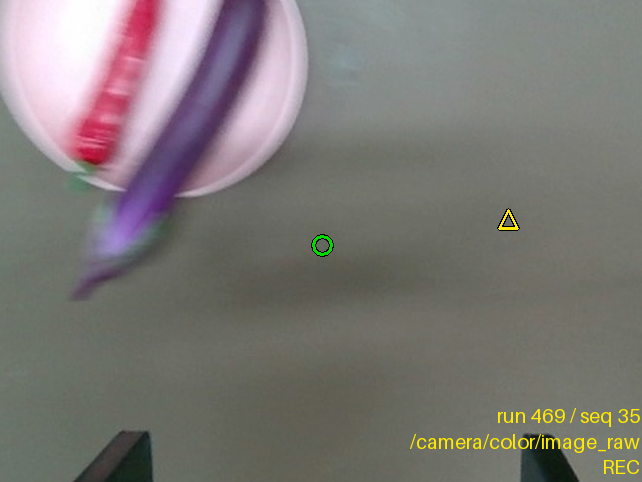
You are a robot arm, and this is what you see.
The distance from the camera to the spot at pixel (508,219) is 49 cm.
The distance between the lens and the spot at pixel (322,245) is 49 cm.
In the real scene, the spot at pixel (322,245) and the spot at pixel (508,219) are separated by 15 cm, point to point.
